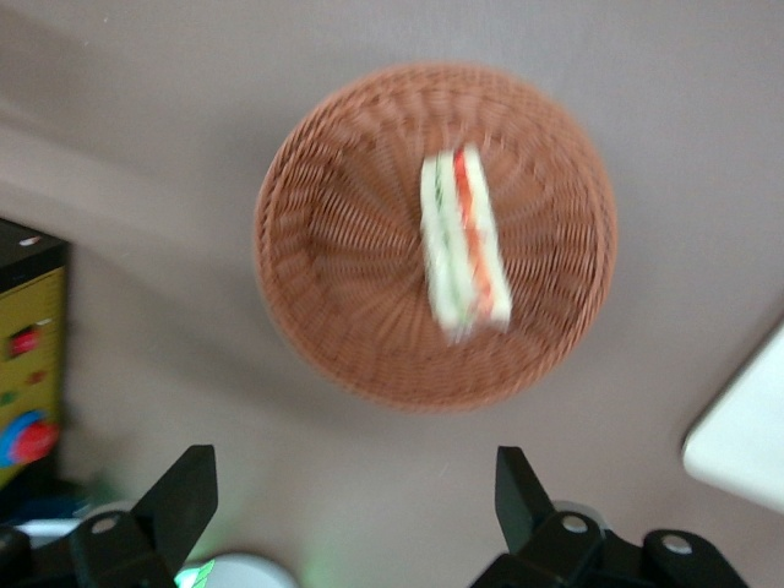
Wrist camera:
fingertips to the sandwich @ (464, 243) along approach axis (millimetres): 191
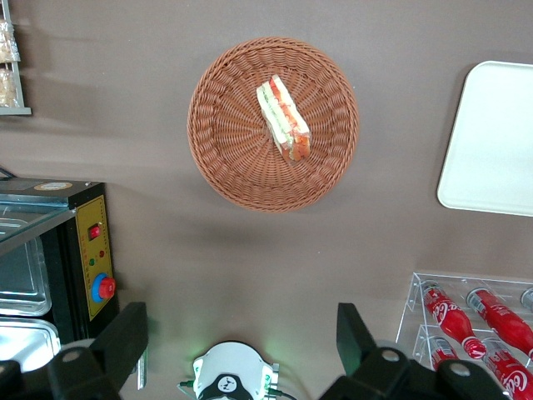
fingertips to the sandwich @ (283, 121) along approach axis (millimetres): 355
